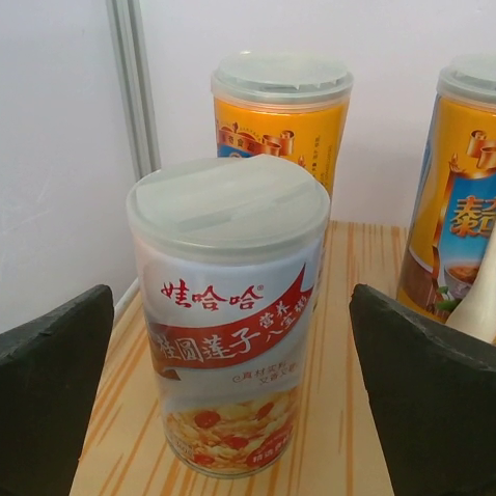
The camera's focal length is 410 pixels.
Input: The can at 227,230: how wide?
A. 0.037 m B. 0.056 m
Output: B.
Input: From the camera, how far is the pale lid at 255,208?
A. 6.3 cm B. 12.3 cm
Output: B.
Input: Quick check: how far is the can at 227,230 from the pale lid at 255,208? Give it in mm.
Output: 14 mm
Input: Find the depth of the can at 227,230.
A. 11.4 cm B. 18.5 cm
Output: A.
